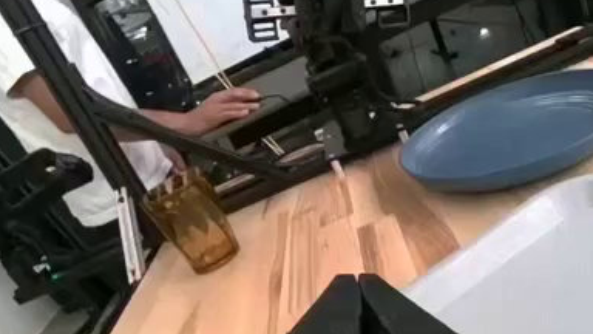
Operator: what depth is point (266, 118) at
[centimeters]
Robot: 110.9 cm
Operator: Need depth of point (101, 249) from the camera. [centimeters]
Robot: 85.3 cm
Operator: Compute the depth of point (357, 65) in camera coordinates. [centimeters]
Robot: 69.8 cm
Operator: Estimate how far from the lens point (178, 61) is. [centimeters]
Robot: 332.1 cm
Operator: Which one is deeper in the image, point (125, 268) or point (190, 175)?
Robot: point (125, 268)
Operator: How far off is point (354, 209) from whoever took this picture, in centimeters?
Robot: 59.6 cm
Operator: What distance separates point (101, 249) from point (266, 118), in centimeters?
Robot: 44.4 cm
